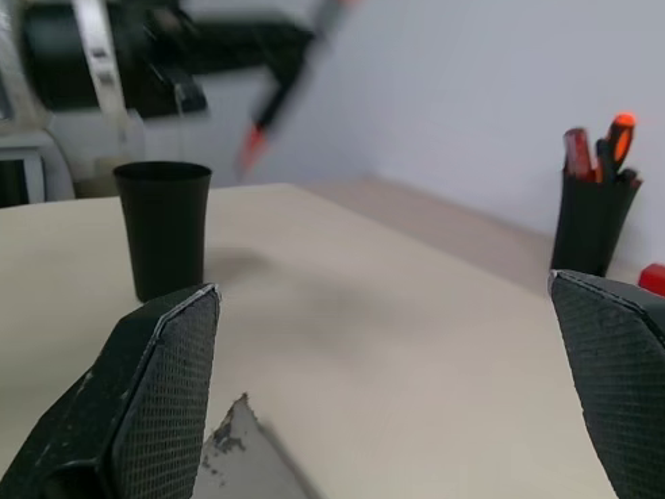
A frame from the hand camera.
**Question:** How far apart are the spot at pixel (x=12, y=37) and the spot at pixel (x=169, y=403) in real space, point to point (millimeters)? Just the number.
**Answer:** 238

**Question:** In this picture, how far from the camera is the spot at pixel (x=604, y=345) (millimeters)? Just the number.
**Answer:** 81

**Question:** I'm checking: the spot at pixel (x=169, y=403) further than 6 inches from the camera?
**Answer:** no

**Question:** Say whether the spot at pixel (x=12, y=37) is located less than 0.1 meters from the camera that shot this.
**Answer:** no

